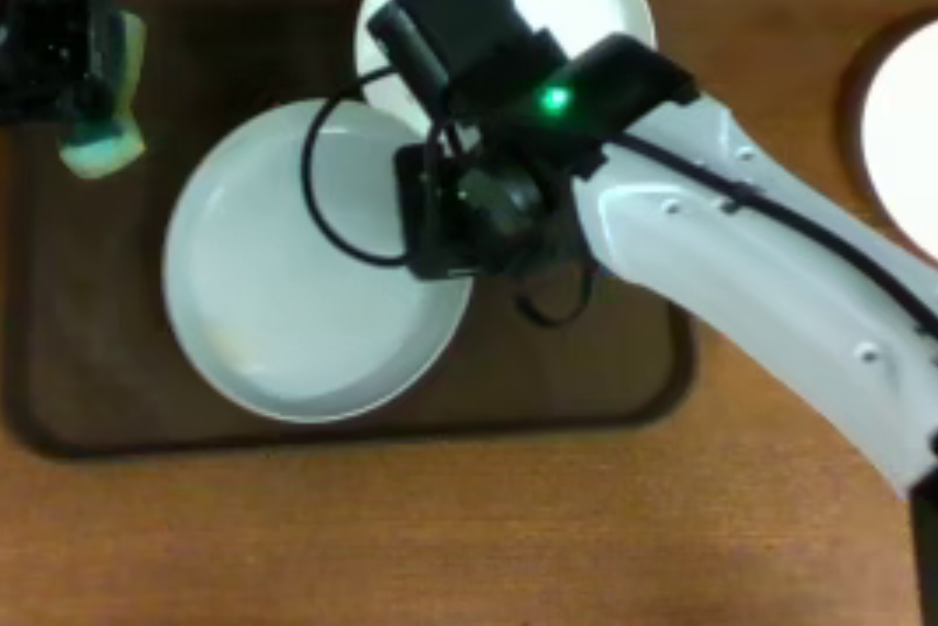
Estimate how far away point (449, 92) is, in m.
0.690
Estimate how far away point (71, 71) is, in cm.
77.6
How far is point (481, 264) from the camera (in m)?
0.782
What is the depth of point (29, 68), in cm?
78.4
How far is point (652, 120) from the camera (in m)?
0.594
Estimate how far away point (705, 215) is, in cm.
55.6
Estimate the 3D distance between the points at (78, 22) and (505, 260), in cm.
24.0
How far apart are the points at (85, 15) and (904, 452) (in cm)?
45.9
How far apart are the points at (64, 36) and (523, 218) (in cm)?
28.3
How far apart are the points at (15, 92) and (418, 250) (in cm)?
21.2
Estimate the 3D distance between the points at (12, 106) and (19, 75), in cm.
2.1
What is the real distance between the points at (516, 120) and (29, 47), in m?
0.280
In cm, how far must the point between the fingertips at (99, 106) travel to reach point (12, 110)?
9.3
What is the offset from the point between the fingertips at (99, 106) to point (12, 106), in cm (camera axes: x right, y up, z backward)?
-2.7, -0.4, 8.9
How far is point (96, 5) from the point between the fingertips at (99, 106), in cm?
9.8
